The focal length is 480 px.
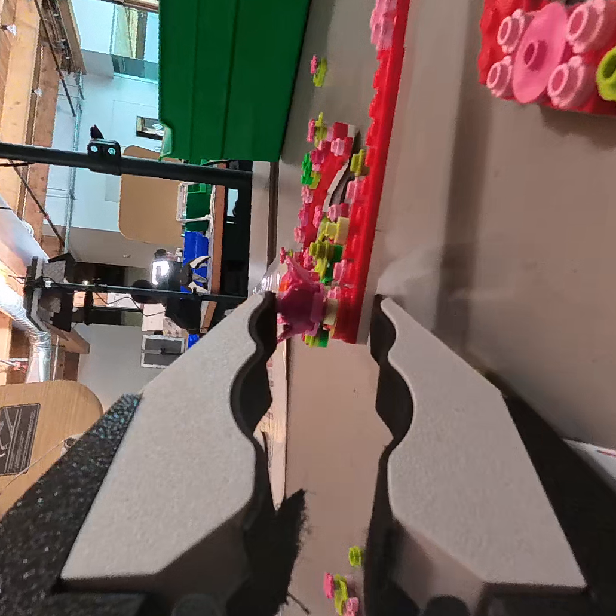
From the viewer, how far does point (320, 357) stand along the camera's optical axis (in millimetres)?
269

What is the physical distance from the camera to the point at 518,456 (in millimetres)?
79

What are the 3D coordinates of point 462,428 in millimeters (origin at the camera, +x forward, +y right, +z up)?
(85, 28, -22)

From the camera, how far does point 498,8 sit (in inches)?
4.50

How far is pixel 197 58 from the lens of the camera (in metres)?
0.373

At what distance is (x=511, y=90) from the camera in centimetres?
10.4

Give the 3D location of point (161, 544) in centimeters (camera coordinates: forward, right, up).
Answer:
(6.5, -2.0, -3.3)

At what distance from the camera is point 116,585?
0.060 m

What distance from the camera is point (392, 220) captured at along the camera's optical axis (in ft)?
0.615

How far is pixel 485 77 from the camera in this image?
118 millimetres

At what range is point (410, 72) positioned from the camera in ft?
0.595

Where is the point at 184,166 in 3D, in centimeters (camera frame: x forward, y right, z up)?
(63.3, -15.6, 17.5)
